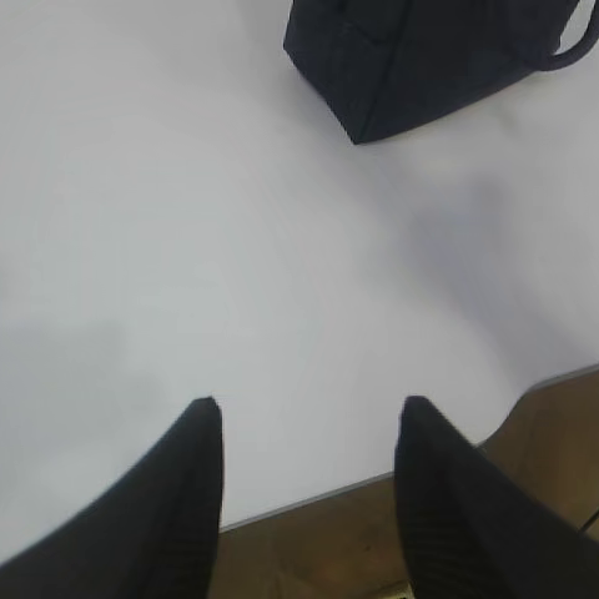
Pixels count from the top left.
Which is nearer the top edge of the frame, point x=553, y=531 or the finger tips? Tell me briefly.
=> The finger tips are nearer the top of the frame than point x=553, y=531.
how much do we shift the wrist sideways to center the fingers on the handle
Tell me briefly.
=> Something like 15.8 centimeters right.
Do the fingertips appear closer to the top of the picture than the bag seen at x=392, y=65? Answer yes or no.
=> No.
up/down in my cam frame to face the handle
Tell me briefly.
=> Up, in its own frame.
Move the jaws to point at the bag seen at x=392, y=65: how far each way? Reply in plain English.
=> Needs 6.5 centimeters right and 6.0 centimeters up to point at the bag seen at x=392, y=65.
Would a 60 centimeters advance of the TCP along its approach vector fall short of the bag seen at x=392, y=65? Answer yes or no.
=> No.
